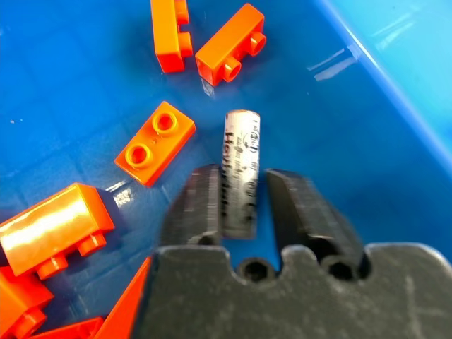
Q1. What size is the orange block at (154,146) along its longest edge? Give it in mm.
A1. I'd say 30 millimetres.

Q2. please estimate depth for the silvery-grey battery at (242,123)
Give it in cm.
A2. Roughly 10.5 centimetres.

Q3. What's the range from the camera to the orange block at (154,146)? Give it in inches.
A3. Close to 4.2 inches.

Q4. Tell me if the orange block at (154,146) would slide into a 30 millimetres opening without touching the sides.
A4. Yep.

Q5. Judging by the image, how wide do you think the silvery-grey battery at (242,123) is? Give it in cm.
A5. Around 1.3 centimetres across.

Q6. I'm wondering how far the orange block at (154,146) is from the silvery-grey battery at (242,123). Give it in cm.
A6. roughly 3.5 centimetres

